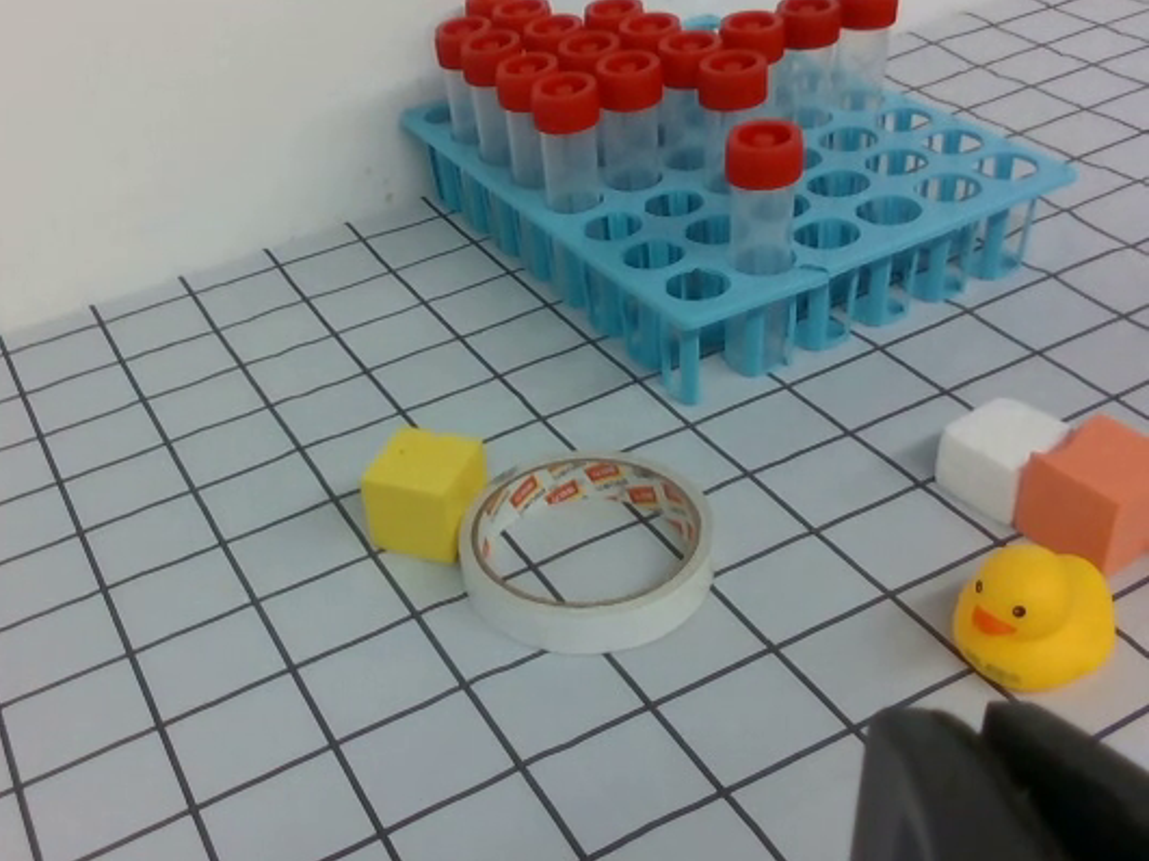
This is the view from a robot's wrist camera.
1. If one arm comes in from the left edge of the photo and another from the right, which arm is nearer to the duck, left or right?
right
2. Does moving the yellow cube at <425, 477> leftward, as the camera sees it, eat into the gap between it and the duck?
no
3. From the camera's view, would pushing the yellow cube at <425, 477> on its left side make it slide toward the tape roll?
yes
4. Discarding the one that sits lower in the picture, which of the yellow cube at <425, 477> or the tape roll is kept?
the yellow cube
